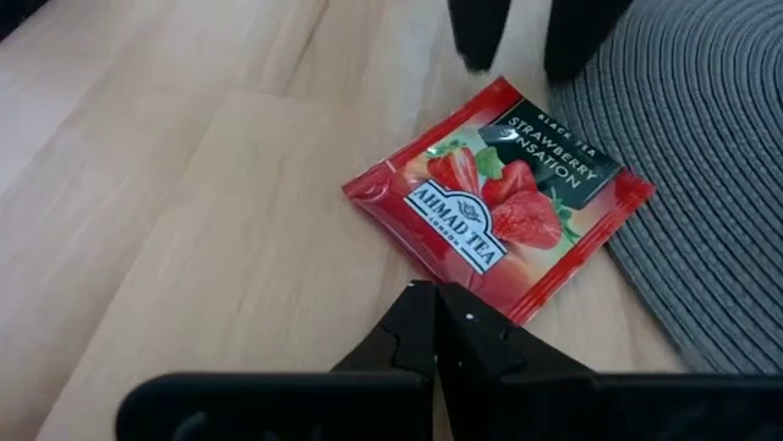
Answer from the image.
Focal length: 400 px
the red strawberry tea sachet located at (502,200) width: 0.058 m
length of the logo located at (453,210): 0.029 m
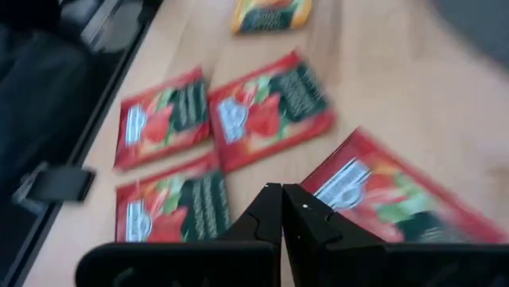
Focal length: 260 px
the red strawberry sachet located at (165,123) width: 0.070 m
